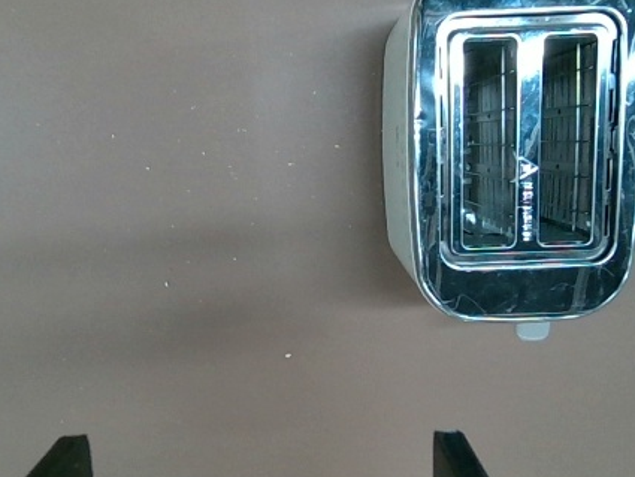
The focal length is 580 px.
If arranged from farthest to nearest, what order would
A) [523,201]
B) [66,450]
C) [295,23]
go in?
[295,23] → [523,201] → [66,450]

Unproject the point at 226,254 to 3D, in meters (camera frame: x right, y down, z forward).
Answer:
(-0.092, 0.017, 0.578)

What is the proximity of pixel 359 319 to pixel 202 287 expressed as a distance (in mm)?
162

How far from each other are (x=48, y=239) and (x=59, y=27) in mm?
208

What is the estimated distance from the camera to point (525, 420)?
60.7cm

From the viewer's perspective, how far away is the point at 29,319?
1.928ft

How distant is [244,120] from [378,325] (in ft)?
0.80

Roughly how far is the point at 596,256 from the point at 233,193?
326 mm

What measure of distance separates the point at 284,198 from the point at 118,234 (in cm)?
17.1

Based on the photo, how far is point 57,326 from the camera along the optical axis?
1.932 feet

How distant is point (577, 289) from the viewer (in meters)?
0.40

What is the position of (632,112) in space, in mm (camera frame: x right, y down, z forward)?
(206, -82, 381)

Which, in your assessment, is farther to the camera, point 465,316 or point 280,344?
point 280,344

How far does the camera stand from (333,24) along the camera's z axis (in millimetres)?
543

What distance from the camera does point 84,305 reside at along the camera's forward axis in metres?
0.59

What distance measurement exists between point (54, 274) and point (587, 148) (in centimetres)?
49.8

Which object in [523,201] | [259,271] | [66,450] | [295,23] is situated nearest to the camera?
[66,450]

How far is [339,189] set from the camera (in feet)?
1.86

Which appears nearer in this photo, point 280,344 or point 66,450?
point 66,450

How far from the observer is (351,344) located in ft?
1.95

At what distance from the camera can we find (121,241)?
57.5 cm

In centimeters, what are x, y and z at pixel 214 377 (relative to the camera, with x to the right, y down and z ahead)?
(-10.7, 14.4, 59.8)

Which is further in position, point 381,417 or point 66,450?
point 381,417
